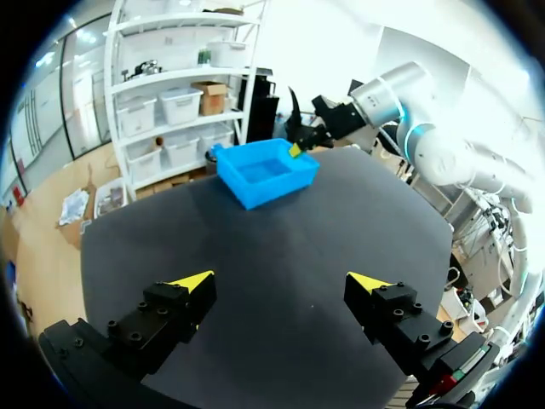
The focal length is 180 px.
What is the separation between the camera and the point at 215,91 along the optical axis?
1084mm

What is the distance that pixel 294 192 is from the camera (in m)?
0.480

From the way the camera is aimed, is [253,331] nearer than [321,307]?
Yes

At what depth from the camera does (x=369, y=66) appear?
234.5 cm

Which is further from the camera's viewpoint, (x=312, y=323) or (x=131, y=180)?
(x=131, y=180)

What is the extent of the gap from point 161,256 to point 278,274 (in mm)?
220

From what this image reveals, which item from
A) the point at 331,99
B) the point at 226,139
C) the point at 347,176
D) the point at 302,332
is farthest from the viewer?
the point at 331,99

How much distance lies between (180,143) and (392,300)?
1.552 m

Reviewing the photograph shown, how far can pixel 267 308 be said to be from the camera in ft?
0.845

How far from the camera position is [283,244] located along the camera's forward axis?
1.155 ft

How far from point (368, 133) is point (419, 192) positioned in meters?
1.356

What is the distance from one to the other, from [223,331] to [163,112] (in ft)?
4.826

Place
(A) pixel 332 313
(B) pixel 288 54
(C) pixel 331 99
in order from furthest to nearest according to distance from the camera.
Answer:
(C) pixel 331 99, (B) pixel 288 54, (A) pixel 332 313

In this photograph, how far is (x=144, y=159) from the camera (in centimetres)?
106.4

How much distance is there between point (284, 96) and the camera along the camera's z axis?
2069 mm

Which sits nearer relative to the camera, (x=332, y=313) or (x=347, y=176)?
(x=332, y=313)

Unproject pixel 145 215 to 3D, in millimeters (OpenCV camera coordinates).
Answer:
(-300, 15, 317)

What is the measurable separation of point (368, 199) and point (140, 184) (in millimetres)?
1589

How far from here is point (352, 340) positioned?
23.1 cm

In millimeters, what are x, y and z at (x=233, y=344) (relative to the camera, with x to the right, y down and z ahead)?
(-68, 200, 202)

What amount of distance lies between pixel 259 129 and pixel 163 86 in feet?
3.623

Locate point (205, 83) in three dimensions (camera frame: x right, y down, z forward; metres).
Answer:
(-0.640, -1.071, 1.173)

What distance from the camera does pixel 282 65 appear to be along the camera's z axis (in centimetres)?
170.2
